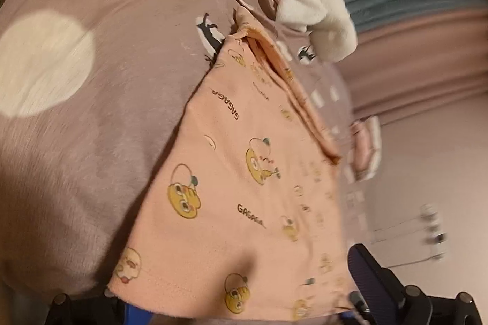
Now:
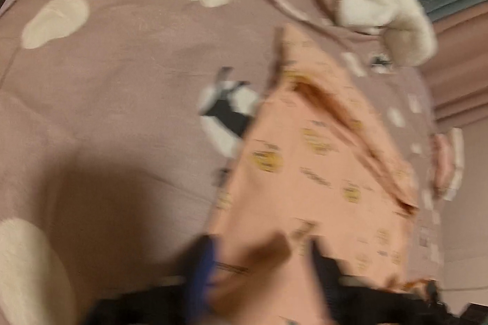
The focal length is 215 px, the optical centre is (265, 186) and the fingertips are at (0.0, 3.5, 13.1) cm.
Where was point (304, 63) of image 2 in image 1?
[253, 24]
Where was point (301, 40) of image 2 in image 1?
[251, 16]
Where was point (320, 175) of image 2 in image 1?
[265, 93]
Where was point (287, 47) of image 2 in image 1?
[242, 17]
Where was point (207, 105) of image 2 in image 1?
[198, 23]
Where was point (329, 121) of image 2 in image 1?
[268, 69]
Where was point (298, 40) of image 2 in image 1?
[249, 15]
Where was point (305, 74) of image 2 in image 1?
[254, 28]
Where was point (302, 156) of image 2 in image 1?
[252, 78]
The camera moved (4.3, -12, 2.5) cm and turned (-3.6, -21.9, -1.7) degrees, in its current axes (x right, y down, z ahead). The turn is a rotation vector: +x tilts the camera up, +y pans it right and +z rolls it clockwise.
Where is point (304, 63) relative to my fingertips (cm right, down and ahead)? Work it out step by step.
Same point in image 1: (253, 24)
Lens distortion: too large to triangulate
Depth ≈ 19.4 cm
Right of the camera ≈ 4.0 cm
Down from the camera ≈ -12.8 cm
From the fingertips = (right, down, depth) - fingertips = (4.0, -12.8, 19.4) - (0.0, 3.5, 13.1) = (4.0, -16.3, 6.3) cm
If I closed now, would that point be between the fingertips? no
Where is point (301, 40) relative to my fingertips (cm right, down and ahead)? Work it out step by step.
Same point in image 1: (251, 16)
Lens distortion: too large to triangulate
Depth ≈ 22.5 cm
Right of the camera ≈ 4.6 cm
Down from the camera ≈ -18.6 cm
From the fingertips = (right, down, depth) - fingertips = (4.6, -18.6, 22.5) - (0.0, 3.5, 13.1) = (4.6, -22.1, 9.4) cm
If I closed now, would that point be between the fingertips? no
